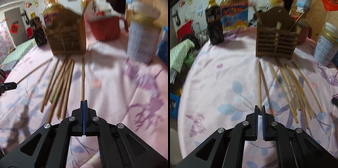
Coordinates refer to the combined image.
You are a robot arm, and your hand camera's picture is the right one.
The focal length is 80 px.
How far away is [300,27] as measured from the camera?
0.178 m

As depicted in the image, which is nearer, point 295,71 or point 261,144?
point 261,144

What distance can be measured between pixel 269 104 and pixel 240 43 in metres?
0.311

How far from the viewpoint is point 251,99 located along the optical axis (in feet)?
0.628

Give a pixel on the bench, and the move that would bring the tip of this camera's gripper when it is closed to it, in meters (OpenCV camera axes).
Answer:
(214,77), offset (-0.133, -0.062, 0.098)

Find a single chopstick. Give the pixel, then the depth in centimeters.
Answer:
[260, 83], 21.8 centimeters

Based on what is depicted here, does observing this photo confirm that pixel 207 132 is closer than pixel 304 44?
Yes

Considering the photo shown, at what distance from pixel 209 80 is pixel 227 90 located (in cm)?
7.8

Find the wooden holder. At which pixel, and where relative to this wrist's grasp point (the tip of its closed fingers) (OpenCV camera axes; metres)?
[275,42], offset (0.061, -0.180, 0.104)

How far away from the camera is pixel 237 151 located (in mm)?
43

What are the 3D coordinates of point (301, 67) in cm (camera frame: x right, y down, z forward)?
(18.4, -7.0, 26.8)

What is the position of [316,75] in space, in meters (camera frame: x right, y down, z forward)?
(0.252, -0.040, 0.251)

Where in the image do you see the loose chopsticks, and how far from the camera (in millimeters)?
(296, 93), 205 millimeters

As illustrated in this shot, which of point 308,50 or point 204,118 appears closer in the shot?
point 204,118

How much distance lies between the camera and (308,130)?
0.143 meters

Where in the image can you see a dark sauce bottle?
[214, 26]

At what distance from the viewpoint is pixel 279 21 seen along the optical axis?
207 millimetres

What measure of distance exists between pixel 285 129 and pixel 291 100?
146mm

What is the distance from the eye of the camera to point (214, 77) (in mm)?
227

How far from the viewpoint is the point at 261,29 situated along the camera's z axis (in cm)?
19.4

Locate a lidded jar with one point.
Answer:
[327,44]

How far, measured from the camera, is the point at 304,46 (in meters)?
0.365

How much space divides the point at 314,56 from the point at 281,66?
25.5cm
